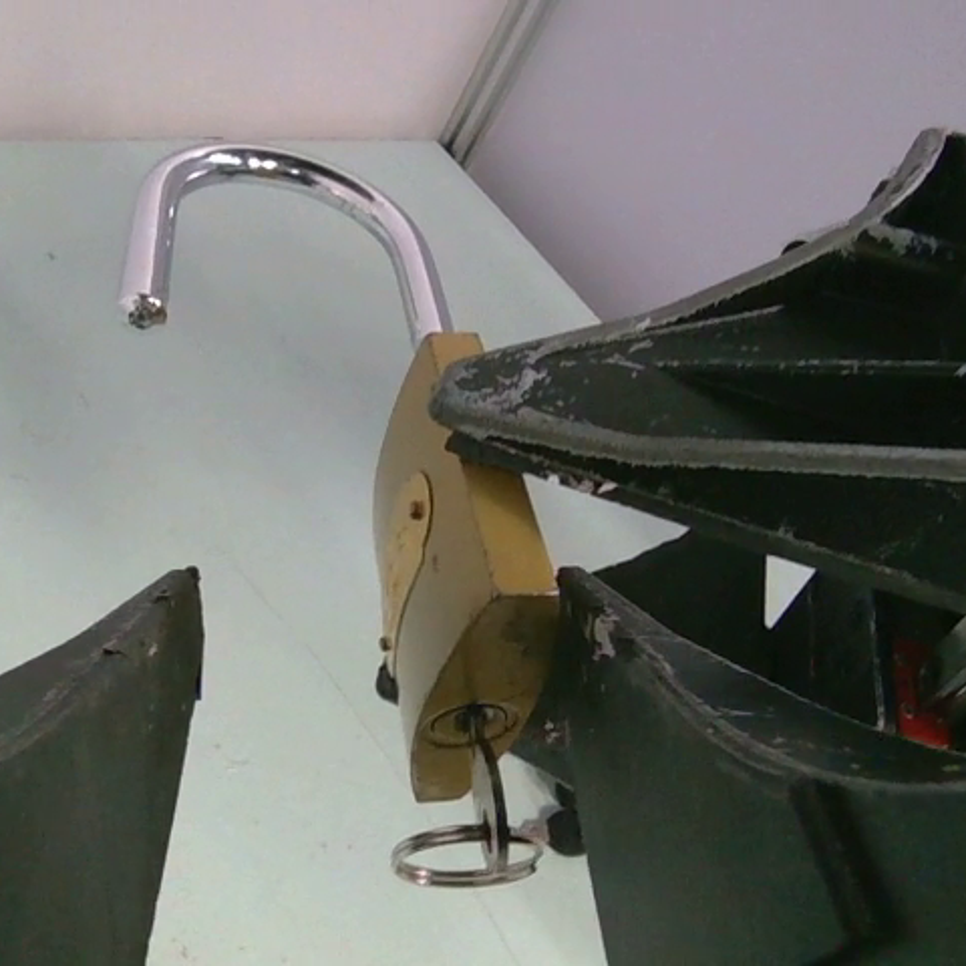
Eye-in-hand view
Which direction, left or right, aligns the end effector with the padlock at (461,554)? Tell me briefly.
Easy: right.
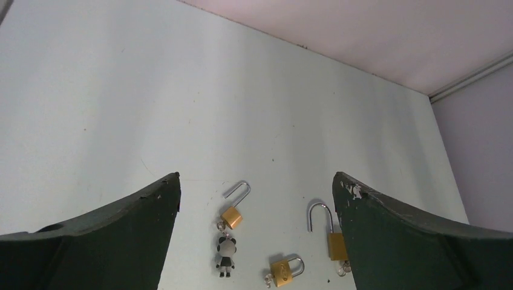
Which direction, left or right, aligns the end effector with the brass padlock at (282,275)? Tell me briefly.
Easy: right.
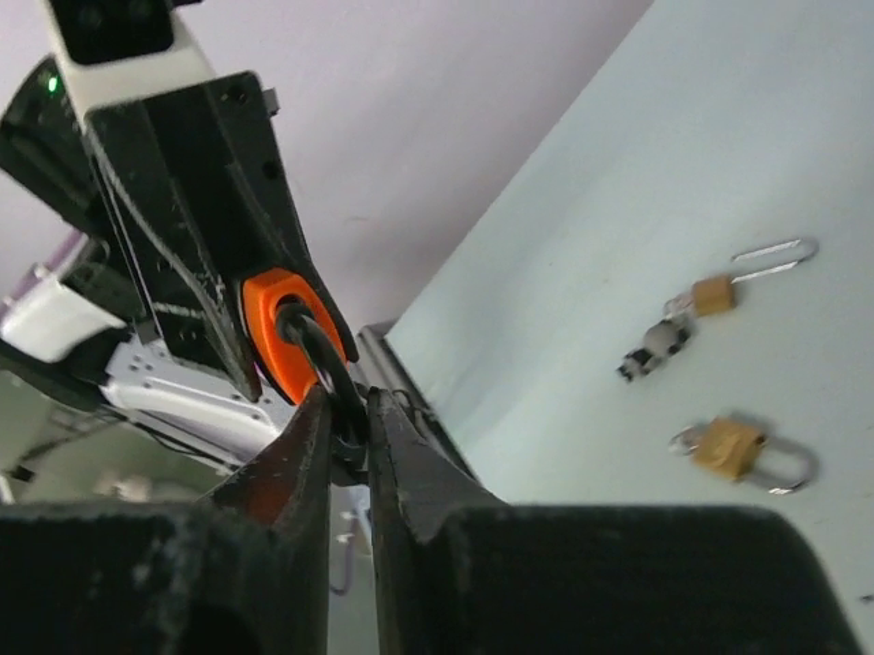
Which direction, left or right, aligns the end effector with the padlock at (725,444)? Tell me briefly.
Easy: right.
